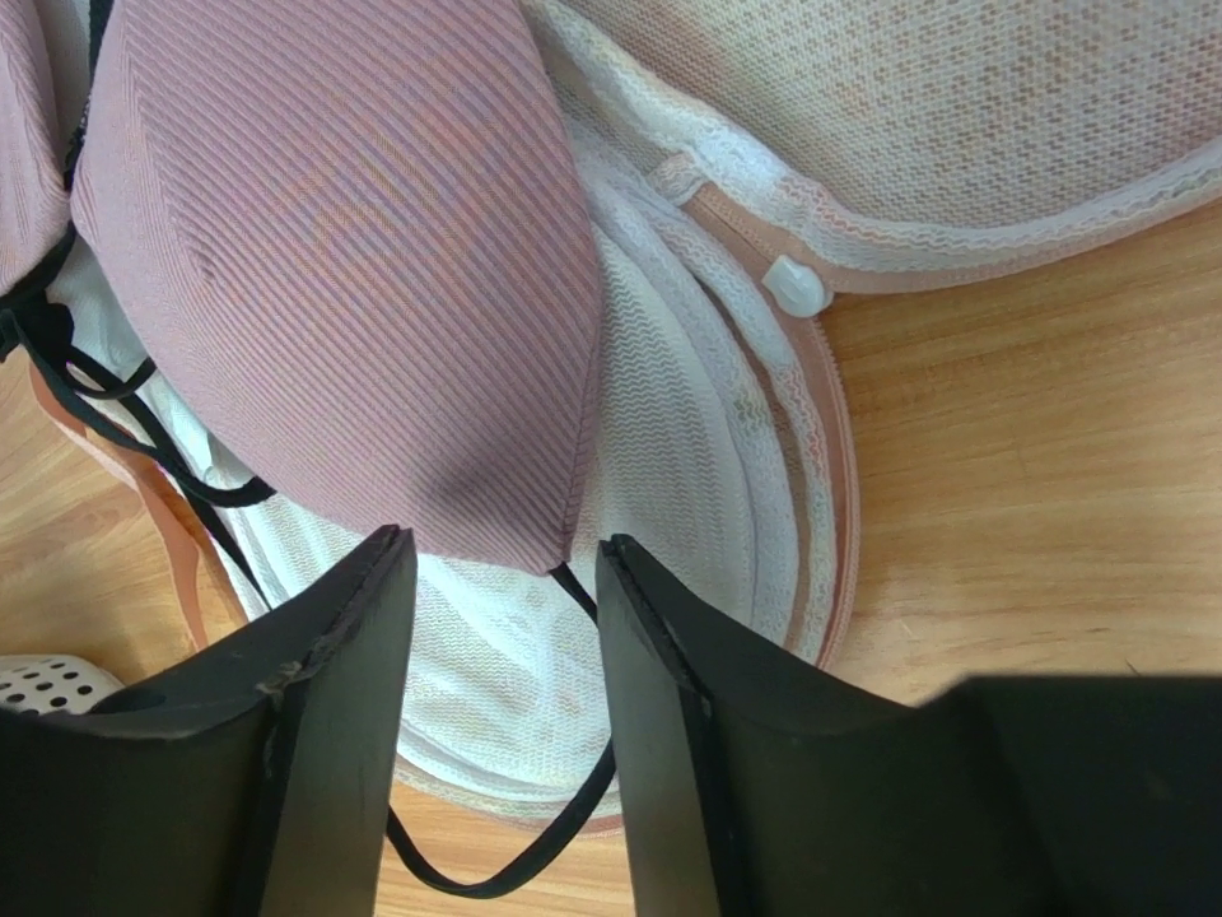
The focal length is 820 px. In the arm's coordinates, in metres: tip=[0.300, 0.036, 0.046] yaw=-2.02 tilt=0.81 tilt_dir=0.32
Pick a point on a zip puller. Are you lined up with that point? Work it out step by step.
Zip puller: at (797, 288)
Spot straight below the gripper: (527, 533)
Offset right in the picture ≈ 0.042 m
Offset up in the picture ≈ 0.048 m
Picture right, in the arm's axes = (cos(yaw), sin(yaw)) = (cos(-2.02), sin(-2.02)) = (-0.434, -0.901)
Picture up, in the arm's axes = (-sin(yaw), cos(yaw)) = (0.901, -0.434)
Move = offset right * picture right + offset up * picture up = 0.042 * (-0.434, -0.901) + 0.048 * (0.901, -0.434) = (0.025, -0.059) m
Target = tip + move = (0.300, 0.036) + (0.025, -0.059) = (0.325, -0.023) m
Distance to move = sqrt(0.025^2 + (-0.059)^2) = 0.064 m
Lined up (within 0.02 m)? 0.064 >= 0.02, so no
